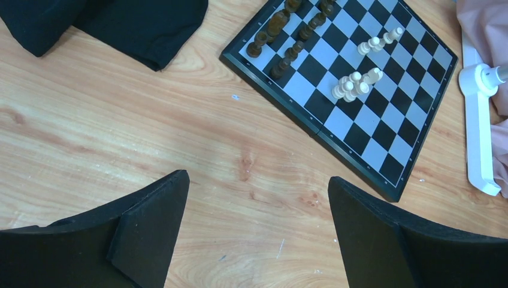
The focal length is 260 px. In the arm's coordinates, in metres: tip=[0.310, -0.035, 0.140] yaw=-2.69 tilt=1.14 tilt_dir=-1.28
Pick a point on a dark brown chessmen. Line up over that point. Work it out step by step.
Dark brown chessmen: at (254, 46)
Where the gripper would land: (216, 191)
Offset right in the image ≈ 0.025 m
Offset up in the image ≈ 0.152 m
Image right, in the arm's axes = (cos(yaw), sin(yaw)) = (cos(-2.69), sin(-2.69)) = (-0.900, -0.436)
Image up, in the arm's axes = (-sin(yaw), cos(yaw)) = (0.436, -0.900)
Move = offset right × image right + offset up × image up = 0.025 × (-0.900, -0.436) + 0.152 × (0.436, -0.900) = (0.044, -0.148) m
Target = tip + move = (0.310, -0.035) + (0.044, -0.148) = (0.354, -0.183) m
Length of the move = √(0.044² + (-0.148)²) = 0.154 m
Already lined up (within 0.02 m)? 0.154 ≥ 0.02, so no
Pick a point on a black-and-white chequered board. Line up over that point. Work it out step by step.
Black-and-white chequered board: at (371, 130)
Where the gripper would land: (216, 191)
Offset right in the image ≈ 0.190 m
Offset up in the image ≈ 0.085 m
Image right, in the arm's axes = (cos(yaw), sin(yaw)) = (cos(-2.69), sin(-2.69)) = (-0.900, -0.436)
Image up, in the arm's axes = (-sin(yaw), cos(yaw)) = (0.436, -0.900)
Move = offset right × image right + offset up × image up = 0.190 × (-0.900, -0.436) + 0.085 × (0.436, -0.900) = (-0.134, -0.159) m
Target = tip + move = (0.310, -0.035) + (-0.134, -0.159) = (0.176, -0.194) m
Length of the move = √((-0.134)² + (-0.159)²) = 0.208 m
Already lined up (within 0.02 m)? 0.208 ≥ 0.02, so no
